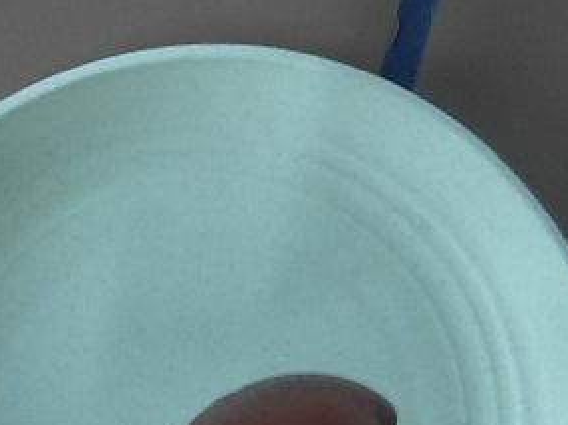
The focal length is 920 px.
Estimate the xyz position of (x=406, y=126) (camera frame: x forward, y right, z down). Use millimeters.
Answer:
(223, 29, -21)

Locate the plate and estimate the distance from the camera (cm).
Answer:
(40, 304), 22.3 cm

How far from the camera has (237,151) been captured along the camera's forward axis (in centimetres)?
23.0

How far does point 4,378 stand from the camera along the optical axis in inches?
8.72

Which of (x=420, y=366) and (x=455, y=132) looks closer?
(x=455, y=132)

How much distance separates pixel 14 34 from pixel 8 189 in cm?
4.1

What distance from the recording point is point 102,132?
0.22 m

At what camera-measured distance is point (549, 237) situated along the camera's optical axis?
0.23 metres

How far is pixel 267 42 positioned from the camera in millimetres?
239

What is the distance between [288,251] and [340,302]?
0.062 feet

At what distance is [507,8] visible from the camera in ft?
0.83

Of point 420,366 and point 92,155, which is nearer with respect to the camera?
point 92,155

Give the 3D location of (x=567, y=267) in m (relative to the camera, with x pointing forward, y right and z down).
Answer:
(0.228, 0.067, 0.013)

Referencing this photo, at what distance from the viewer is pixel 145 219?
0.751 ft

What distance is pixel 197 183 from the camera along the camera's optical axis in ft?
0.76

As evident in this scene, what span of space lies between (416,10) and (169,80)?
0.07m

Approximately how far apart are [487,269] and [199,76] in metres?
0.09
